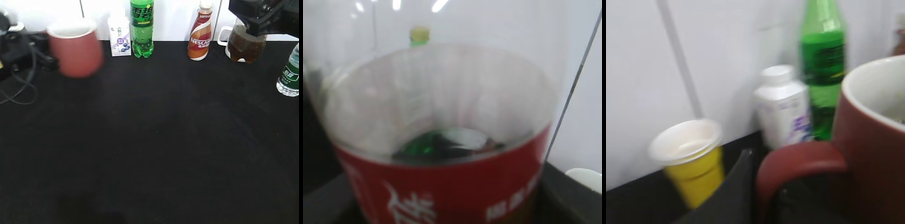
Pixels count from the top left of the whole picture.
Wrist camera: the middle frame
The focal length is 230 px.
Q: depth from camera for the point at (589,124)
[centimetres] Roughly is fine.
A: Somewhere near 40 cm.
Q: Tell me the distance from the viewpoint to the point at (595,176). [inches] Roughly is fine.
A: I'd say 13 in.
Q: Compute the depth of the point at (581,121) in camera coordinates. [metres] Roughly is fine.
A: 0.41 m.
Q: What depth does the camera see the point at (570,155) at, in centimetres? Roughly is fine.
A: 39 cm or so.
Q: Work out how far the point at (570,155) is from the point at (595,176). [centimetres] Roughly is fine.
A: 7 cm
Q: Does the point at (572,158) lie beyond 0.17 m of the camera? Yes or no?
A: yes
